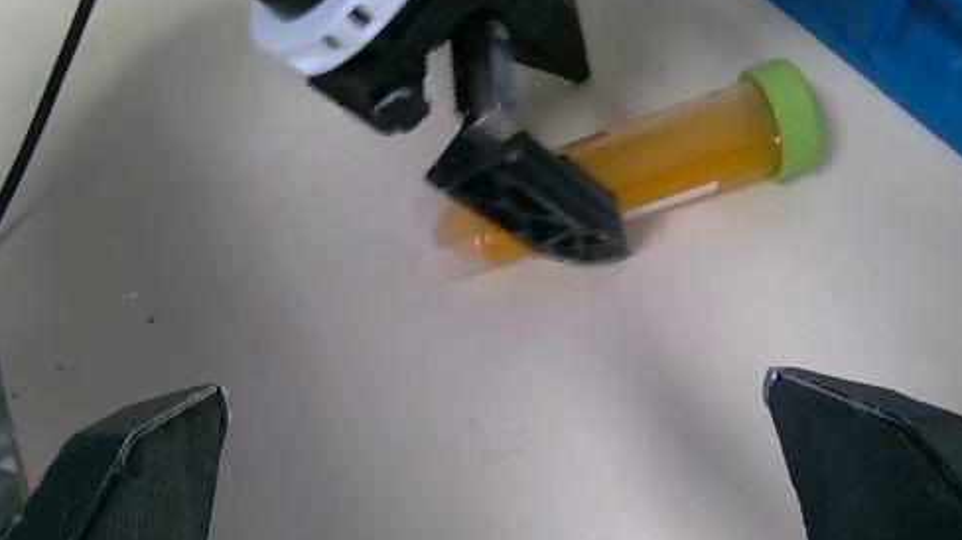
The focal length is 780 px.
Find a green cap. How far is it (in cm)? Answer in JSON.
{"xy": [785, 87], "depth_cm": 21.9}
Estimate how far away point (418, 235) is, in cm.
25.9
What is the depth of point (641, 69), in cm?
26.9
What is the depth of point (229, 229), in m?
0.283
